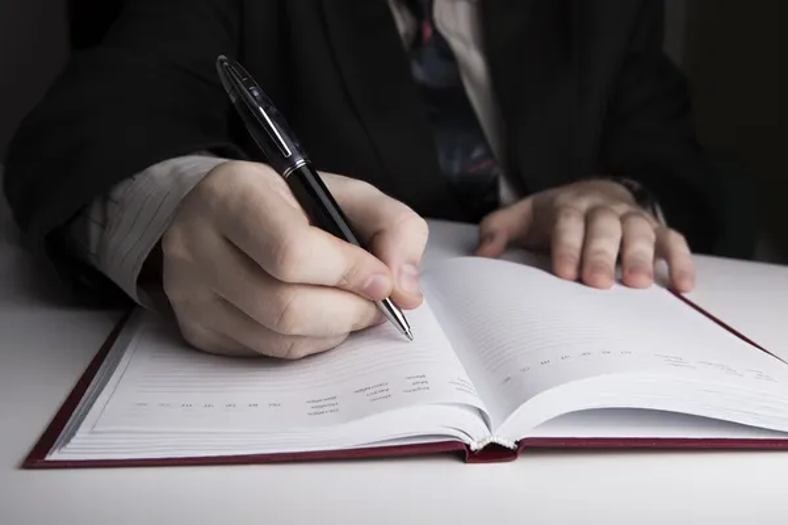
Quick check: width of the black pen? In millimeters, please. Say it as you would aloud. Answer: twelve millimetres
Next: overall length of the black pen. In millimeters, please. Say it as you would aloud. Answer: one hundred thirty-one millimetres
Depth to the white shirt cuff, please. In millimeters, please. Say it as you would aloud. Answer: five hundred eighty millimetres
